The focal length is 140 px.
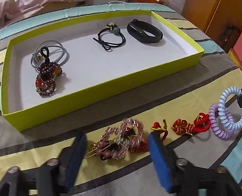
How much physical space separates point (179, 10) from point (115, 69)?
66.09 inches

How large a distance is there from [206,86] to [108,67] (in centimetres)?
15.2

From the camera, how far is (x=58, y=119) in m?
0.133

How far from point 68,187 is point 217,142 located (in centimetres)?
16.7

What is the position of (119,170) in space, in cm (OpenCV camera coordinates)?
(-0.1, 6.5, 11.5)

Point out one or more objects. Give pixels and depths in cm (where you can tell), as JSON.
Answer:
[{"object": "pink beaded bracelet", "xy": [119, 142]}, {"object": "green tray", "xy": [96, 95], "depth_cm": 13.7}, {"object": "dark red bead bracelet", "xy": [47, 80]}, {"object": "black wristband", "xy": [145, 31]}, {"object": "purple coil band", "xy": [214, 124]}, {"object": "black hair tie", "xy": [110, 38]}]

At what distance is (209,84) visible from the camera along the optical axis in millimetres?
197

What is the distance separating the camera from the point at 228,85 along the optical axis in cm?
20.6

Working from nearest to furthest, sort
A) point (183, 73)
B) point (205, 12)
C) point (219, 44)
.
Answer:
1. point (183, 73)
2. point (205, 12)
3. point (219, 44)

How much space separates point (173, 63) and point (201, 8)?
1073mm

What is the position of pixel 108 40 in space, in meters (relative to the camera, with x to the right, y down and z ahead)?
(-0.020, -0.095, 0.218)

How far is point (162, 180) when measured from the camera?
73 millimetres

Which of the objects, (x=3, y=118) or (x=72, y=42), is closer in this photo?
(x=3, y=118)

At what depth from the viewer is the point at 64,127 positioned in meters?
0.130

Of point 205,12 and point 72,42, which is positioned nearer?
point 72,42

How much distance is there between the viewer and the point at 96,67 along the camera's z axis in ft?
0.589

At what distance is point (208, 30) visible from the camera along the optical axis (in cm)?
75.5

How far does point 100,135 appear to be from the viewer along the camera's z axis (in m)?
0.131
